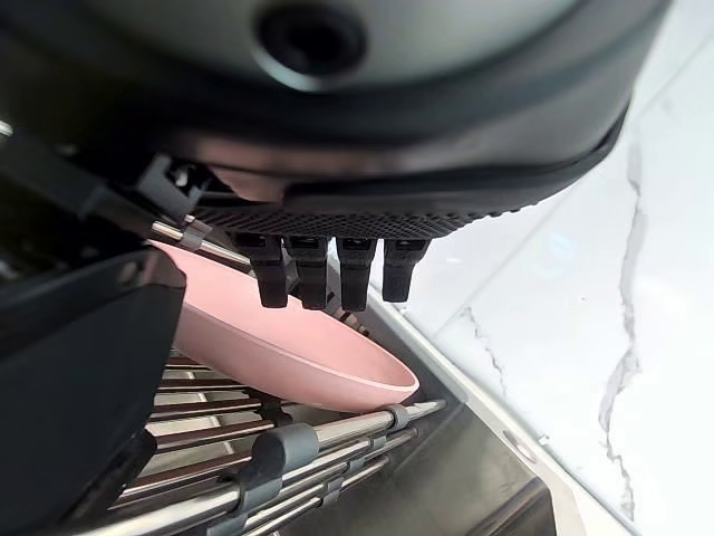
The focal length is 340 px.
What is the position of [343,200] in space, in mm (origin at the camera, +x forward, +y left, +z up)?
(65, 3, 15)

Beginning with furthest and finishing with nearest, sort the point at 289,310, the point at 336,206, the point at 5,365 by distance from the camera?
the point at 289,310, the point at 336,206, the point at 5,365

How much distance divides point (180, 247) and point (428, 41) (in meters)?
0.269

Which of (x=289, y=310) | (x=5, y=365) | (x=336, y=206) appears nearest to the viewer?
(x=5, y=365)

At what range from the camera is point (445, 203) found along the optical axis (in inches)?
2.61

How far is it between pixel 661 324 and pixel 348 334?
0.302 m

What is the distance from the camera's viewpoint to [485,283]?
1.362 feet

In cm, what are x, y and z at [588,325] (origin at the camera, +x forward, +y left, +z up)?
(35.4, -24.4, -4.8)

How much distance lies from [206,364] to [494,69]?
13.3 centimetres

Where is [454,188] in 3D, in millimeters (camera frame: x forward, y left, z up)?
(61, -18, 17)

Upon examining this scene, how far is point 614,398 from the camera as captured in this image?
33.4 centimetres

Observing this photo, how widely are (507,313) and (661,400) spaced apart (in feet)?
0.509

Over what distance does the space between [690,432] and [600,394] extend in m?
0.072

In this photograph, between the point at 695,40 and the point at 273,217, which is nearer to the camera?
the point at 273,217

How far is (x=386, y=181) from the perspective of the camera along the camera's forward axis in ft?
0.202

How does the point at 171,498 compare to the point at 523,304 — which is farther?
the point at 523,304

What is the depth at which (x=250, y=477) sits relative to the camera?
11.1 cm

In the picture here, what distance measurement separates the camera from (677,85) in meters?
0.338

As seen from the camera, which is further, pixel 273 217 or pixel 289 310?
pixel 289 310

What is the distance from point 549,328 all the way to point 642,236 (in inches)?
5.07

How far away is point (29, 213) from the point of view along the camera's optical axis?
0.050 meters

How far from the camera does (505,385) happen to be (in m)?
0.386

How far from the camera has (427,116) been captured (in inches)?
1.96
